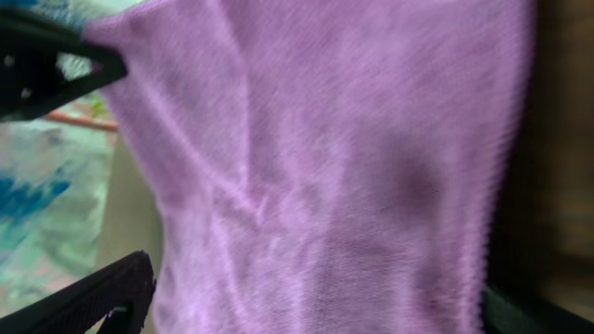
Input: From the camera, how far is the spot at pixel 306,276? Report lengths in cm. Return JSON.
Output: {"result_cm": 14.2}
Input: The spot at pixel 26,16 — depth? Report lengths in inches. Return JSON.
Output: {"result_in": 7.6}
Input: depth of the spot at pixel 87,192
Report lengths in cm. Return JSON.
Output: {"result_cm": 105.0}
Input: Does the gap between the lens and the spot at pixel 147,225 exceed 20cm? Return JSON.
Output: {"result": true}
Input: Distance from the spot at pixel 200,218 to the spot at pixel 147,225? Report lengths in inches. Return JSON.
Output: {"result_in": 8.3}
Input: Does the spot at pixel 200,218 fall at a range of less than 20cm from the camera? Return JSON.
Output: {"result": false}
